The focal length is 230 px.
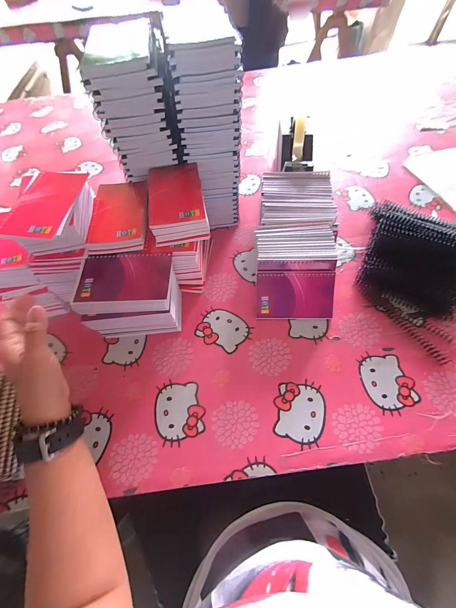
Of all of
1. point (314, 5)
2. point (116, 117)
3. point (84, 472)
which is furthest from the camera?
point (314, 5)

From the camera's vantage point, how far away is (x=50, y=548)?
0.229 m

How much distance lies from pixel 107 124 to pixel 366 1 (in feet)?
6.563

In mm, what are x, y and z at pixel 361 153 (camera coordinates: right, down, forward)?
(342, -385, 602)

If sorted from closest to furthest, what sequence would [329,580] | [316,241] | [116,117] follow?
1. [329,580]
2. [116,117]
3. [316,241]

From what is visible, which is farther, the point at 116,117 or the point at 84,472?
the point at 116,117

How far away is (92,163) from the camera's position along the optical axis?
0.652 meters

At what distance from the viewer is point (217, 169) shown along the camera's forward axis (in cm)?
40.8

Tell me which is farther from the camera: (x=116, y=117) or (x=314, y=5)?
(x=314, y=5)

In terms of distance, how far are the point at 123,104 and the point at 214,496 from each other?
0.681 meters

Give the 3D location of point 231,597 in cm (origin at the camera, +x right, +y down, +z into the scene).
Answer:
(0.3, 30.8, 24.6)

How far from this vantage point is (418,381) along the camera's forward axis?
357 millimetres

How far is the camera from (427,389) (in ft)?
1.153

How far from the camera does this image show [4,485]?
31.4 cm

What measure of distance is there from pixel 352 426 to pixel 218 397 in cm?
19.8

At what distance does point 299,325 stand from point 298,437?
172 mm

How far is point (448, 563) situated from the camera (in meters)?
0.798

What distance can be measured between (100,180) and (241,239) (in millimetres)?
420

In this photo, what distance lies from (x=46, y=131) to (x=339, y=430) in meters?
1.117

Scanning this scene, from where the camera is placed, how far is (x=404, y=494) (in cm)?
92.4

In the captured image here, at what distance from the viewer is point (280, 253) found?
0.403 metres

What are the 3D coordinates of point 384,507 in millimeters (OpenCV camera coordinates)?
(623, 806, 932)

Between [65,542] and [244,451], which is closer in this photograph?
[65,542]
